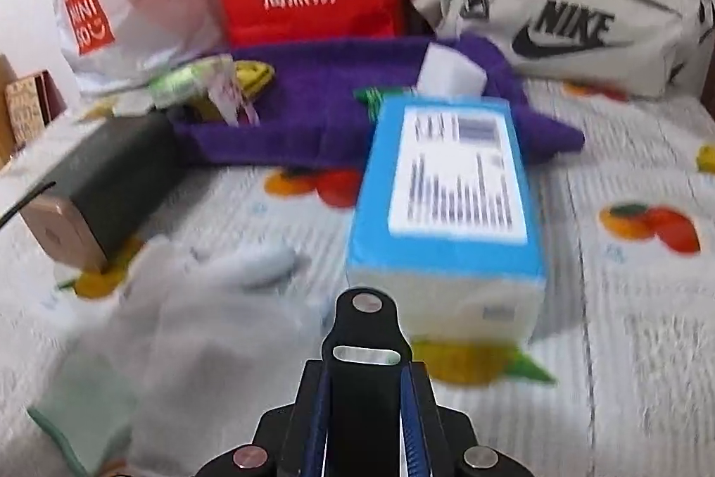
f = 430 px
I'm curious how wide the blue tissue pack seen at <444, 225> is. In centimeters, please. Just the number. 8.7
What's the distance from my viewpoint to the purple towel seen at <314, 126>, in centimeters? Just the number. 30.8
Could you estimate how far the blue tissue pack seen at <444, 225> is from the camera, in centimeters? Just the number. 19.4
